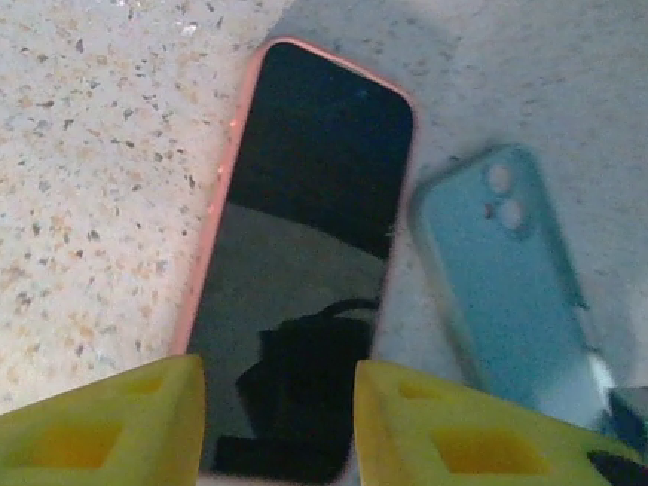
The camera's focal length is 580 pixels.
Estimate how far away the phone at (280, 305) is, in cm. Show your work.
Physical size ≈ 14.8 cm
Opposite edges: (244, 476), (333, 55)
Apparent size = √((333 − 244)² + (476 − 55)²) = 430 px
Distance = focal length × physical size / apparent size = 580 × 14.8 / 430 = 20.0 cm
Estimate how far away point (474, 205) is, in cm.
25.2
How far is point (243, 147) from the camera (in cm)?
19.6
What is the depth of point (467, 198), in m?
0.25
